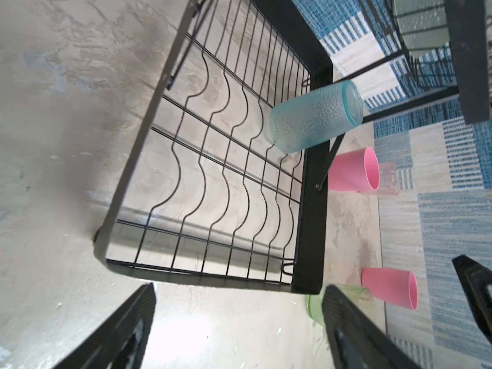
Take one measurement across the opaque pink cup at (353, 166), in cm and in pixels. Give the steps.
Physical span ≈ 7.3 cm
Edge pixels: (353, 151), (353, 190)
Apparent span = 190 - 151 = 39 px
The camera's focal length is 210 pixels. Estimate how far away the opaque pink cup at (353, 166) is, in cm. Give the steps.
Distance from the camera = focal length * physical span / apparent span = 210 * 7.3 / 39 = 39.3 cm
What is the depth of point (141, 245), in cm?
21.2
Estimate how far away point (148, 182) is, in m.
0.224
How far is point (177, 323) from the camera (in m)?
0.228
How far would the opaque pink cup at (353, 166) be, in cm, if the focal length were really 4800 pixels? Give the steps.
Distance from the camera = focal length * physical span / apparent span = 4800 * 7.3 / 39 = 898.5 cm
